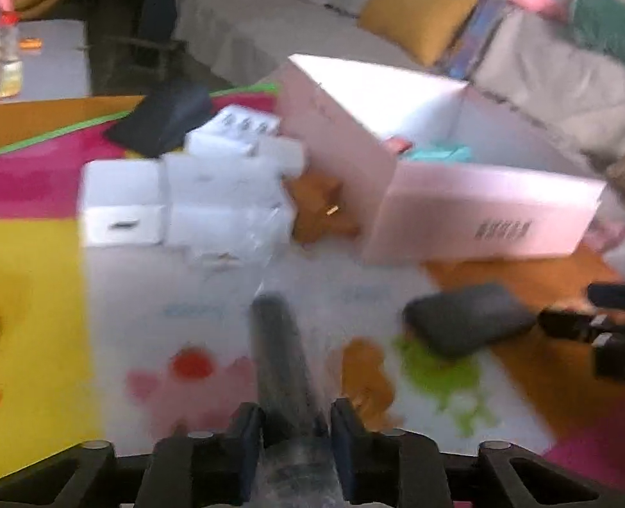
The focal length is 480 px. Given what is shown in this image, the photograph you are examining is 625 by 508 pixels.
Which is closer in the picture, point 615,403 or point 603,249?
point 615,403

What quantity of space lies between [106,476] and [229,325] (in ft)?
0.45

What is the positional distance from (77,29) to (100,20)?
5.798ft

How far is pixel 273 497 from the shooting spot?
0.11 m

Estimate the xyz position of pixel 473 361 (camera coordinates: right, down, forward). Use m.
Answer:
(0.084, 0.054, 0.235)

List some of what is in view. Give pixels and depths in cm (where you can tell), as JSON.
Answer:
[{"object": "clear plastic bag", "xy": [281, 362]}, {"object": "box", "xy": [477, 220], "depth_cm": 28.3}, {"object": "black pouch", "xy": [163, 121], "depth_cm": 32.0}]

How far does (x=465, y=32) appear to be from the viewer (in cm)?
123.5

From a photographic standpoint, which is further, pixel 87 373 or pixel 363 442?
pixel 87 373

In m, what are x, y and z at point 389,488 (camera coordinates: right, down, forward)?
(0.017, 0.049, 0.092)

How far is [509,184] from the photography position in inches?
10.82

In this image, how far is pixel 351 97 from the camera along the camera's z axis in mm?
424

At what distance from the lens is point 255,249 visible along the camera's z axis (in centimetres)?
26.2

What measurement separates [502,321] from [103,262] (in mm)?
216

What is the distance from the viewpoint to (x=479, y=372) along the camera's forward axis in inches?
9.03

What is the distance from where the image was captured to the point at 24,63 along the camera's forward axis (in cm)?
79.8

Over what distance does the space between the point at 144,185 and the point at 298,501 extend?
0.19m

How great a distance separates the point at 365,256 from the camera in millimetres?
275

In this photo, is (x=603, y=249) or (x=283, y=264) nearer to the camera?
(x=283, y=264)
